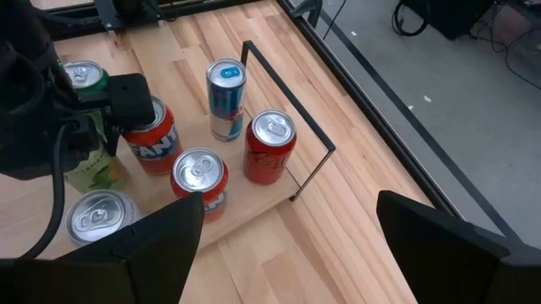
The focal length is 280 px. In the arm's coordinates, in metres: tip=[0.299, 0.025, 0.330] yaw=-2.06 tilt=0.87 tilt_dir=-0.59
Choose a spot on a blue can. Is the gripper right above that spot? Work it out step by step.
Blue can: at (226, 97)
Spot straight below the gripper: (247, 275)
Offset right in the picture ≈ -0.045 m
Offset up in the picture ≈ 0.205 m
Picture right, in the arm's axes = (cos(yaw), sin(yaw)) = (cos(-2.06), sin(-2.06)) = (-0.470, -0.883)
Picture up, in the arm's axes = (-sin(yaw), cos(yaw)) = (0.883, -0.470)
Move = offset right × picture right + offset up × picture up = -0.045 × (-0.470, -0.883) + 0.205 × (0.883, -0.470) = (0.202, -0.057) m
New position = tip + move = (0.299, 0.025) + (0.202, -0.057) = (0.501, -0.032) m
Distance to move = √(0.202² + (-0.057)²) = 0.210 m
Lined up (within 0.02 m)? 0.210 ≥ 0.02, so no
